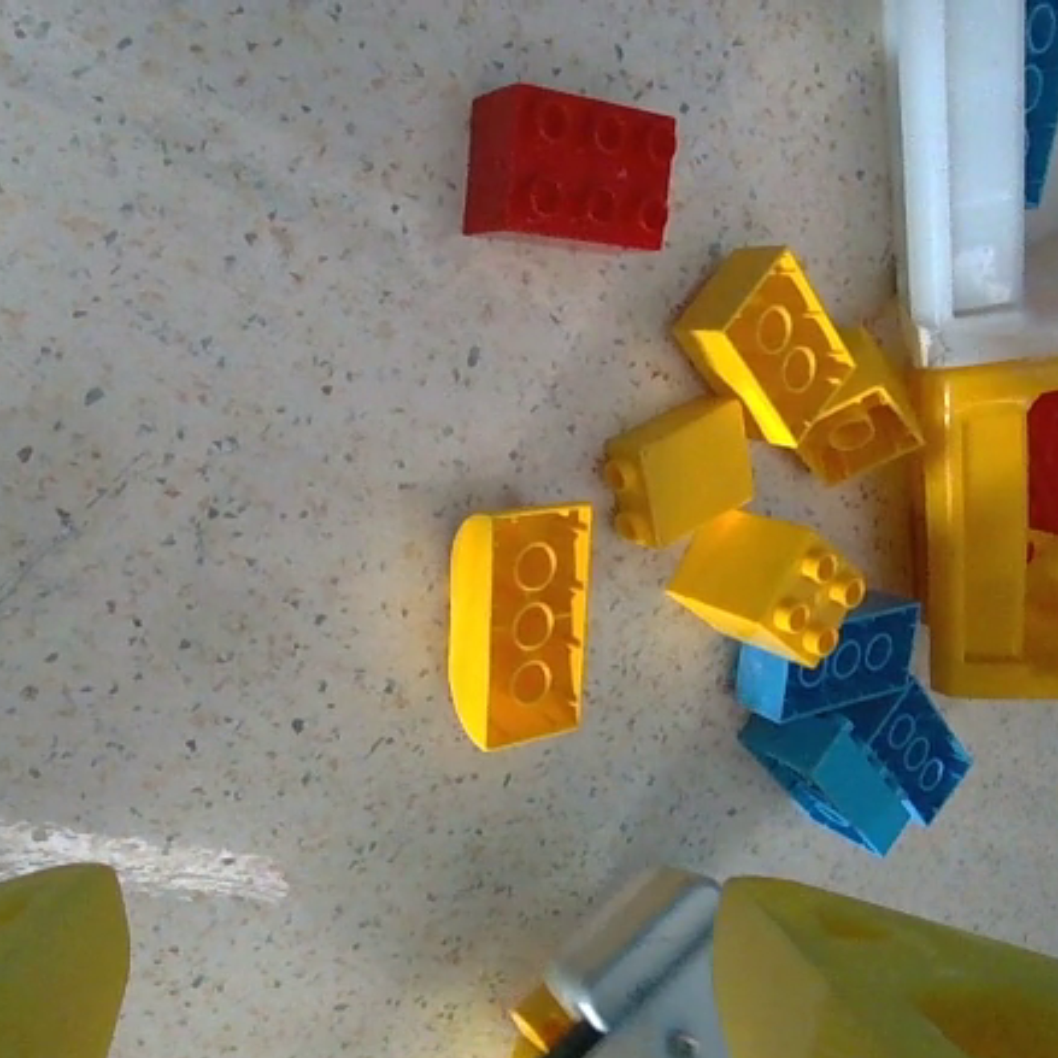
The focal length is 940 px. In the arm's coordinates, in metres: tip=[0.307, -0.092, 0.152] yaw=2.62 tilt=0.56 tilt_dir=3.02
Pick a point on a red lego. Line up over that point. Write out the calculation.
Red lego: pixel (572, 165)
Going straight down, the gripper lands at: (111, 588)
Offset right in the picture ≈ 0.109 m
Offset up in the picture ≈ 0.093 m
Picture right, in the arm's axes = (cos(yaw), sin(yaw)) = (cos(2.62), sin(2.62)) = (-0.867, 0.498)
Picture up, in the arm's axes = (-sin(yaw), cos(yaw)) = (-0.498, -0.867)
Move = offset right * picture right + offset up * picture up = 0.109 * (-0.867, 0.498) + 0.093 * (-0.498, -0.867) = (-0.141, -0.026) m
Goal = tip + move = (0.307, -0.092) + (-0.141, -0.026) = (0.166, -0.118) m
Distance to move = sqrt((-0.141)^2 + (-0.026)^2) = 0.143 m
Lined up before the move (within 0.02 m)? 0.143 >= 0.02, so no
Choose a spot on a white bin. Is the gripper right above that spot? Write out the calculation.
White bin: pixel (970, 169)
Going straight down, the gripper lands at: (111, 588)
Offset right in the picture ≈ 0.228 m
Offset up in the picture ≈ 0.097 m
Picture right, in the arm's axes = (cos(yaw), sin(yaw)) = (cos(2.62), sin(2.62)) = (-0.867, 0.498)
Picture up, in the arm's axes = (-sin(yaw), cos(yaw)) = (-0.498, -0.867)
Move = offset right * picture right + offset up * picture up = 0.228 * (-0.867, 0.498) + 0.097 * (-0.498, -0.867) = (-0.246, 0.029) m
Goal = tip + move = (0.307, -0.092) + (-0.246, 0.029) = (0.061, -0.063) m
Distance to move = sqrt((-0.246)^2 + 0.029^2) = 0.248 m
Lined up (within 0.02 m)? 0.248 >= 0.02, so no
